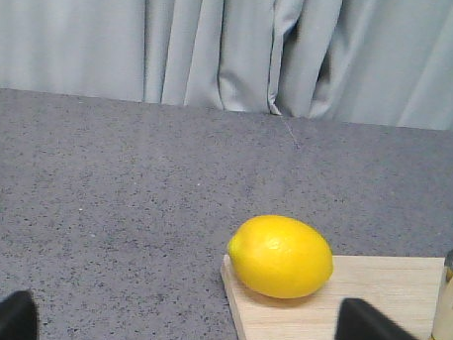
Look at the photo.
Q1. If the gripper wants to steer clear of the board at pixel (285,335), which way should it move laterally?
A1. left

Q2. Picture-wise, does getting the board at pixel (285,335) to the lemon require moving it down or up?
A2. up

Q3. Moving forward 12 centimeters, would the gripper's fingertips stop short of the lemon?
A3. yes

